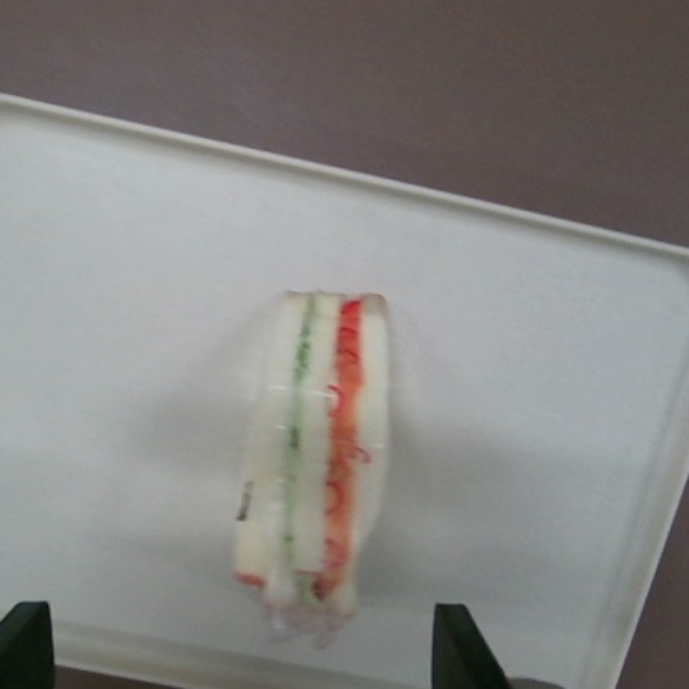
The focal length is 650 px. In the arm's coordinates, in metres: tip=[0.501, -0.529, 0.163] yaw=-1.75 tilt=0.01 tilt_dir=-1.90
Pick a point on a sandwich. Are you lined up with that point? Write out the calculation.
Sandwich: pixel (315, 456)
Going straight down, the gripper lands at: (262, 497)
Error right in the picture ≈ 0.021 m
Error up in the picture ≈ 0.017 m
Picture right, in the arm's axes = (cos(yaw), sin(yaw)) = (cos(-1.75), sin(-1.75)) = (-0.178, -0.984)
Picture up, in the arm's axes = (-sin(yaw), cos(yaw)) = (0.984, -0.178)
Move = error right × picture right + error up × picture up = 0.021 × (-0.178, -0.984) + 0.017 × (0.984, -0.178) = (0.013, -0.024) m
Target = tip + move = (0.501, -0.529) + (0.013, -0.024) = (0.514, -0.553) m
Distance to move = √(0.013² + (-0.024)²) = 0.027 m
Lined up (within 0.02 m)? 0.027 ≥ 0.02, so no
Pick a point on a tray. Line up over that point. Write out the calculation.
Tray: pixel (59, 330)
Going straight down, the gripper lands at: (262, 497)
Error right in the picture ≈ -0.098 m
Error up in the picture ≈ 0.065 m
Picture right, in the arm's axes = (cos(yaw), sin(yaw)) = (cos(-1.75), sin(-1.75)) = (-0.178, -0.984)
Picture up, in the arm's axes = (-sin(yaw), cos(yaw)) = (0.984, -0.178)
Move = error right × picture right + error up × picture up = -0.098 × (-0.178, -0.984) + 0.065 × (0.984, -0.178) = (0.081, 0.085) m
Target = tip + move = (0.501, -0.529) + (0.081, 0.085) = (0.582, -0.444) m
Distance to move = √(0.081² + 0.085²) = 0.117 m
Lined up before the move (within 0.02 m)? 0.117 ≥ 0.02, so no
